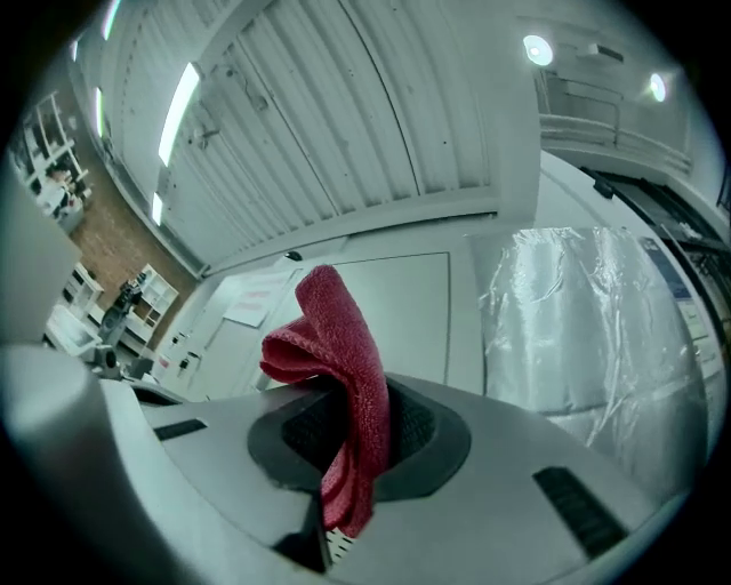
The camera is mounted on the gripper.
Prompt: If I'm looking through this camera, how far away is the spot at column 508, row 281? No need to be exact.
Response: That's 23 cm.

Prompt: Checking: how far is the red cloth located at column 342, row 342 from my camera right now? No need to be exact.
Response: 8 cm or so.

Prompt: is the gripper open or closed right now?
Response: It looks closed on the item it's holding.

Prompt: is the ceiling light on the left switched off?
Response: No, it's on.

Prompt: Estimate how far the red cloth located at column 342, row 342 lies from the spot at column 458, row 250 in the physical scene. No need to be exact.
Response: About 21 cm.

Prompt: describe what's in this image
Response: A wrist-camera fisheye view of a gripper holding a folded red cloth in a white room, with a shiny silvery sheet on the right and shelves in the background on the left.

